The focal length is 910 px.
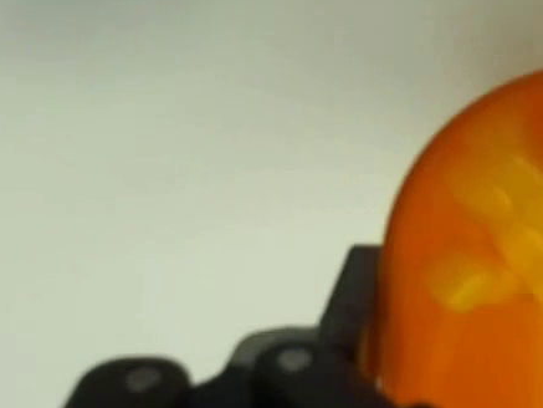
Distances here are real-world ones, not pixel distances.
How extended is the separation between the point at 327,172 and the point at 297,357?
149 millimetres

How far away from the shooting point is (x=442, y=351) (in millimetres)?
147

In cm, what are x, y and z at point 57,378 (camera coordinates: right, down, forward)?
(-7.1, 5.9, 32.5)

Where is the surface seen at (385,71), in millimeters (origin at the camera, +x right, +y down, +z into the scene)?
(31, -36, 248)

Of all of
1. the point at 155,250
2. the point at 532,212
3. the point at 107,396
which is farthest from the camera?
the point at 155,250

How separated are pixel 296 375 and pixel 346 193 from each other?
0.153 metres

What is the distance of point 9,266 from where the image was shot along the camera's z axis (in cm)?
30.7

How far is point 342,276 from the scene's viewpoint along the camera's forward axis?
14.7 centimetres

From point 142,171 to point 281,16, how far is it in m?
0.066

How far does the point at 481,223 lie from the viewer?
148 mm

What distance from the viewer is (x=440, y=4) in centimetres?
23.6

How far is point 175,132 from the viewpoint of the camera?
271mm

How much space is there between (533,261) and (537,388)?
0.070ft

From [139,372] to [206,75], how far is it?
0.153 meters

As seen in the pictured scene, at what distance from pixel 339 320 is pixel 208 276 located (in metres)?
0.163

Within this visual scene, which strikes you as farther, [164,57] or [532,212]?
[164,57]

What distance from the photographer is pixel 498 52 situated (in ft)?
0.782

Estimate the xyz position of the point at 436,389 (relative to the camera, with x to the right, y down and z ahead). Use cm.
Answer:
(2.7, 3.0, 14.6)

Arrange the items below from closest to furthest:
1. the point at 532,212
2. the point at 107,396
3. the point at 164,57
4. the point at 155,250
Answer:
the point at 107,396, the point at 532,212, the point at 164,57, the point at 155,250

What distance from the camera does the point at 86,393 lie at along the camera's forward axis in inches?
4.61

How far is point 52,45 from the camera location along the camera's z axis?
0.874ft

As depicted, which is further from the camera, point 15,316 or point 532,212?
point 15,316

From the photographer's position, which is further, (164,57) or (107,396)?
(164,57)
